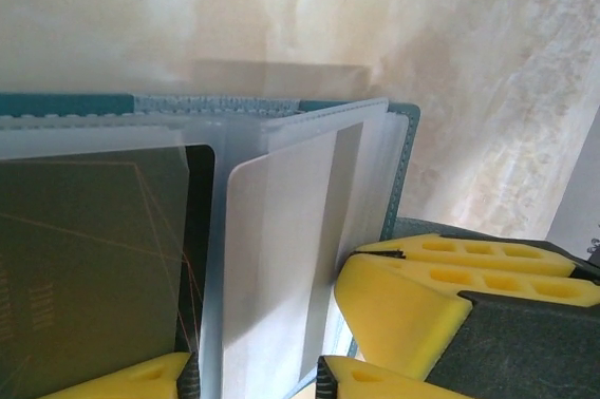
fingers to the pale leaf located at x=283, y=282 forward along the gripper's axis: 0.02 metres
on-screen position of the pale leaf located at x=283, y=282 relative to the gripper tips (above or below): above
